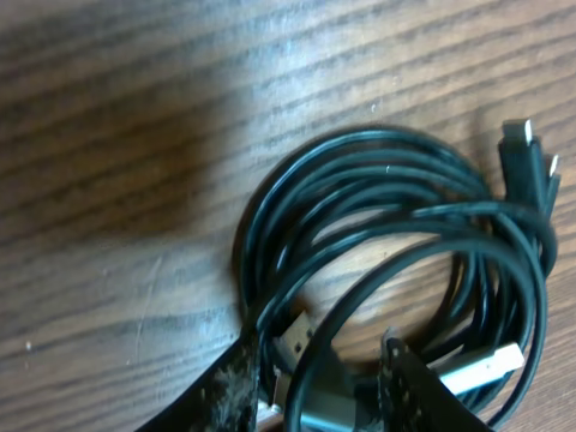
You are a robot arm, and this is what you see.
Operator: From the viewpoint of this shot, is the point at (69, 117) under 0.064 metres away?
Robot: no
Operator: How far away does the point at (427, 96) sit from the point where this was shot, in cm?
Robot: roughly 12.1 centimetres
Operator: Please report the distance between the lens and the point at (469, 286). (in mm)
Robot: roughly 141 millimetres
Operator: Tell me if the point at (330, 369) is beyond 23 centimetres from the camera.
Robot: no
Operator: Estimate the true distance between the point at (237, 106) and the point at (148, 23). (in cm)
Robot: roughly 2.8 centimetres
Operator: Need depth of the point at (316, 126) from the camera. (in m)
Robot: roughly 0.116 metres
